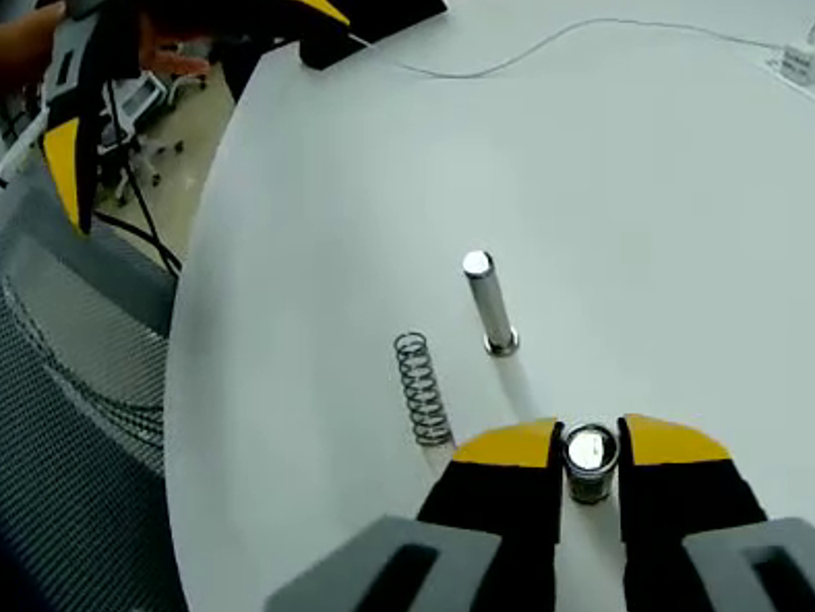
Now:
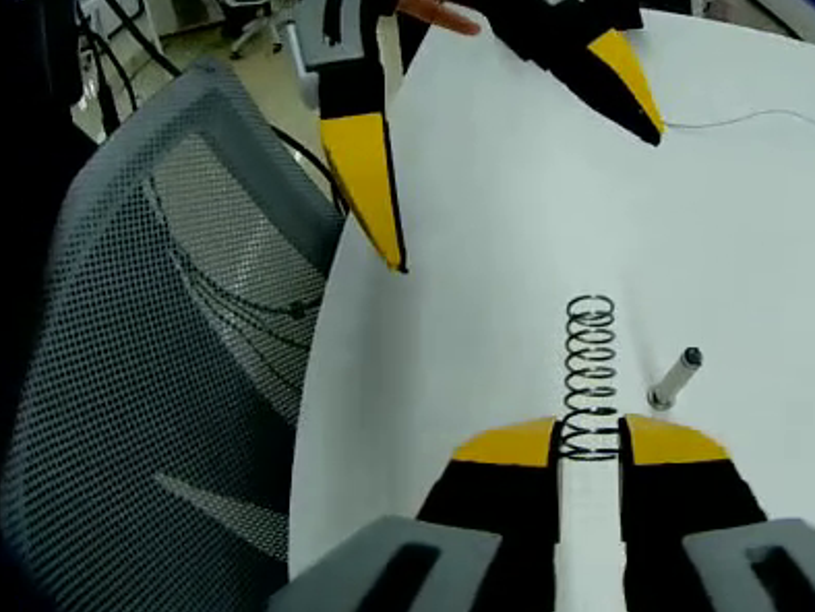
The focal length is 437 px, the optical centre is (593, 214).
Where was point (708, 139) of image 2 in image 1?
[525, 75]
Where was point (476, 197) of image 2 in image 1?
[282, 211]
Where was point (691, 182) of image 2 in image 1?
[502, 117]
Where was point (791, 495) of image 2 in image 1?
[723, 412]
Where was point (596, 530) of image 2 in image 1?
hidden
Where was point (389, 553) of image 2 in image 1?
on the gripper
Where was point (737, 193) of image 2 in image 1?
[555, 109]
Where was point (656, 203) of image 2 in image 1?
[463, 148]
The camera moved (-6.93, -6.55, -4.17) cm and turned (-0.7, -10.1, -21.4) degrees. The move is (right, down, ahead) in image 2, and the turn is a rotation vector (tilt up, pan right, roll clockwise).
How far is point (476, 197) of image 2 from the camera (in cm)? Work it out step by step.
In image 1: (282, 211)
Lens distortion: too large to triangulate
Depth ≈ 33.6 cm
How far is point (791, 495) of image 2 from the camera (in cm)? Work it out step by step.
In image 1: (723, 412)
Lens distortion: too large to triangulate
Depth ≈ 20.3 cm
